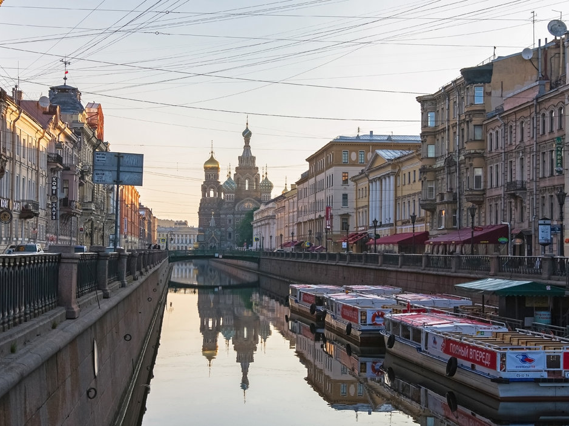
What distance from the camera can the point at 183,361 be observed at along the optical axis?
32.3m

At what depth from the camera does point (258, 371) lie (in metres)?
30.6

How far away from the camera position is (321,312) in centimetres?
4756

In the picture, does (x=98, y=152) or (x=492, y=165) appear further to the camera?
(x=492, y=165)

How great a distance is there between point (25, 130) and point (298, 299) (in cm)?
2309

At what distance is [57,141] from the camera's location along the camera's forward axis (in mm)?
72793

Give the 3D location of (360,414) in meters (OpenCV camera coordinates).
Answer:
(2.05, 5.45, 22.68)

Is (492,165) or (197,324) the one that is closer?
(197,324)

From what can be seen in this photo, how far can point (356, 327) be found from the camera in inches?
1453

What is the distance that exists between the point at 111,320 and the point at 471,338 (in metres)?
10.6

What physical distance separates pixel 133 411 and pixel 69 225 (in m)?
60.6

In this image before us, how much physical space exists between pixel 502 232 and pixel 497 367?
31.8 m

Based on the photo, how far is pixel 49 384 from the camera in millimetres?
10866

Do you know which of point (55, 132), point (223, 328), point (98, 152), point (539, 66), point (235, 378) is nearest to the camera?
point (235, 378)

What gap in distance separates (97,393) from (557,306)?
18.5 meters

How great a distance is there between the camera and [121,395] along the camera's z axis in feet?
69.4

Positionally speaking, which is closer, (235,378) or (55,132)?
(235,378)

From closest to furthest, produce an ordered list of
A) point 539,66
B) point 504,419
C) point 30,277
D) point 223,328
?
point 30,277 < point 504,419 < point 223,328 < point 539,66

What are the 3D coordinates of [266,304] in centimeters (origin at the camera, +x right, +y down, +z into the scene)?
(-137, 707, 6450)

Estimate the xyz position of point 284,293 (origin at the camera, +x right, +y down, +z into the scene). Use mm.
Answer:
(29, 7468, 77313)

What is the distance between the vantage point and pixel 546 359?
69.5 ft

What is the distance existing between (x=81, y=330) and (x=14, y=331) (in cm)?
326

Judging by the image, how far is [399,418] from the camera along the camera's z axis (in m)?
22.0
